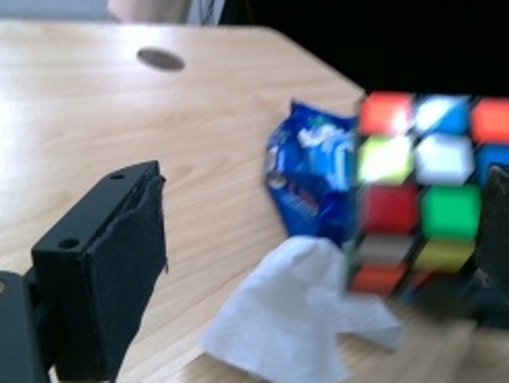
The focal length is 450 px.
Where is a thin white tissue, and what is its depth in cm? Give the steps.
Location: (289, 309)
Opposite edges: (250, 274), (338, 380)
Span in the image = √((338 - 250)² + (380 - 274)²) = 138 px
Real span ≈ 7.0 cm
Depth = focal length · real span / span in the image = 450 · 7.0 / 138 = 22.8 cm
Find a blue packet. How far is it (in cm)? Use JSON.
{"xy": [310, 157], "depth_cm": 34.2}
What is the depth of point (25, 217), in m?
0.246
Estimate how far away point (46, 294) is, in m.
0.071
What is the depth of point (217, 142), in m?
0.372
